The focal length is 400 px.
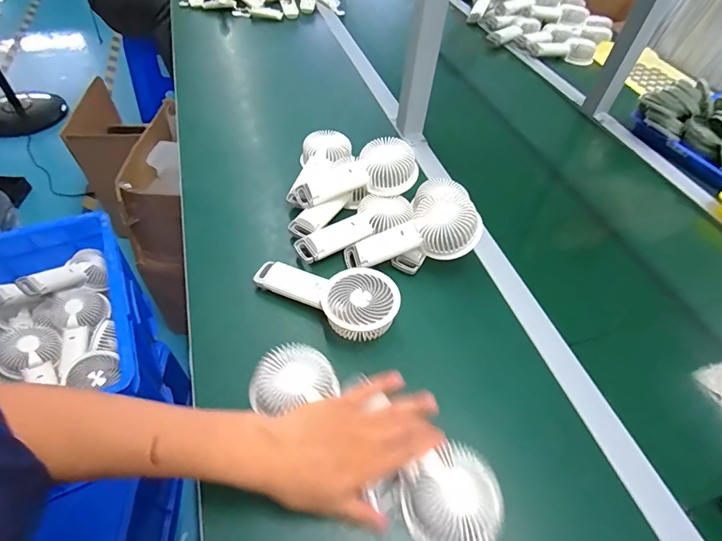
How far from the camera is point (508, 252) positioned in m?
1.09

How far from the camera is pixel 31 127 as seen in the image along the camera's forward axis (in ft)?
6.15

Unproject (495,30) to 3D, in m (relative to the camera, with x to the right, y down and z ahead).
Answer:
(0.361, -0.645, 1.089)

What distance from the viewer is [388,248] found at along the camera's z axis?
53.3cm

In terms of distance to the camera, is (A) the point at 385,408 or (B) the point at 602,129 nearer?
(A) the point at 385,408

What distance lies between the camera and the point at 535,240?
1.09m

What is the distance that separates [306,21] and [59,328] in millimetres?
943

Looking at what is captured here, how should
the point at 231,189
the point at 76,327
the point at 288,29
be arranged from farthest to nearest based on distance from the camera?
the point at 288,29 > the point at 231,189 > the point at 76,327

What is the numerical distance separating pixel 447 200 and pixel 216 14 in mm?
965

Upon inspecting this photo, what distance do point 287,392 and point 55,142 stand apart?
1.97 m

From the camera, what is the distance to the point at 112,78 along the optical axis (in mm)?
2130

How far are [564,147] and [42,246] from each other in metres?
1.13

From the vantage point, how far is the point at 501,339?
52.4 centimetres

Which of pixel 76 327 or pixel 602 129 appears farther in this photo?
pixel 602 129

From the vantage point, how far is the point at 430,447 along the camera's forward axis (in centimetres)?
37.5

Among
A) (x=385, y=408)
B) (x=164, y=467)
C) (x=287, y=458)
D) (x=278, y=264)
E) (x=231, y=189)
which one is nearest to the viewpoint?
(x=164, y=467)

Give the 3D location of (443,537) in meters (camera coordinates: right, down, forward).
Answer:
(0.069, 0.222, 0.337)

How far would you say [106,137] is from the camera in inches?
50.27

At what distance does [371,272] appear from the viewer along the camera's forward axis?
504 mm

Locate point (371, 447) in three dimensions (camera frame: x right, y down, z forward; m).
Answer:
(0.010, 0.159, 0.365)

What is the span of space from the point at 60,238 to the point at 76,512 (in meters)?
0.51

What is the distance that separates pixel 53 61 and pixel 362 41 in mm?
1629

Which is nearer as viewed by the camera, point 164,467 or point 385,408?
point 164,467
